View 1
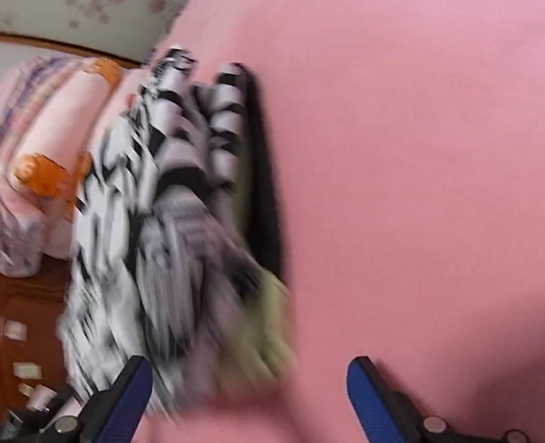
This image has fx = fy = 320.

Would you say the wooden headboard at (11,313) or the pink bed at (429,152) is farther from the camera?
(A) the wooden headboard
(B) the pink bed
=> (A)
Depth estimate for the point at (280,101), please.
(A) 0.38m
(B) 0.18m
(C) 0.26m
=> (C)
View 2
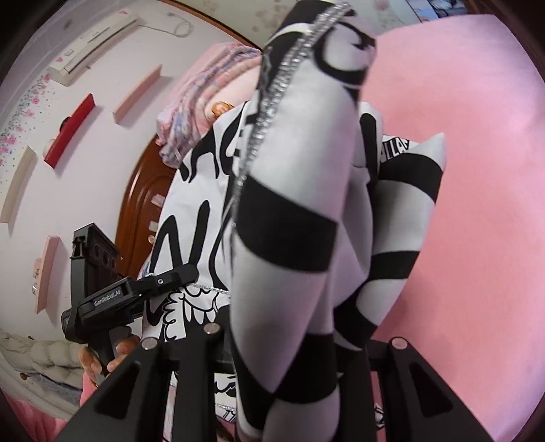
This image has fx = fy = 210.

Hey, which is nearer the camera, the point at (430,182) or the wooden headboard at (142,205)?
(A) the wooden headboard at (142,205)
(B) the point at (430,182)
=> (B)
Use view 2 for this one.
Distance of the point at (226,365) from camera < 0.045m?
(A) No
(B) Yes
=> (A)
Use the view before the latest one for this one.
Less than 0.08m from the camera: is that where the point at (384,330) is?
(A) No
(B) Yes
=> (A)
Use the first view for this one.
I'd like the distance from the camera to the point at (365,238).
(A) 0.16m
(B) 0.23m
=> (A)
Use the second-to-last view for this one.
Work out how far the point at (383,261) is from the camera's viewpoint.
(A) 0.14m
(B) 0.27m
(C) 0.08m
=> (A)
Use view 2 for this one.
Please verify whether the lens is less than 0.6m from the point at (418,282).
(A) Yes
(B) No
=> (A)
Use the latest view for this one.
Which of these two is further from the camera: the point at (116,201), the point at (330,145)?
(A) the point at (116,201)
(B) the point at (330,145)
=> (A)
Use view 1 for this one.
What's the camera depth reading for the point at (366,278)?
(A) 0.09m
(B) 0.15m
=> (B)
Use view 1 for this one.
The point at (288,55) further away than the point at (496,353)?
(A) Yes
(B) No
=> (A)
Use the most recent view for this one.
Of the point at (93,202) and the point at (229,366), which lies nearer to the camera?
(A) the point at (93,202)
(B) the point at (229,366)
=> (B)
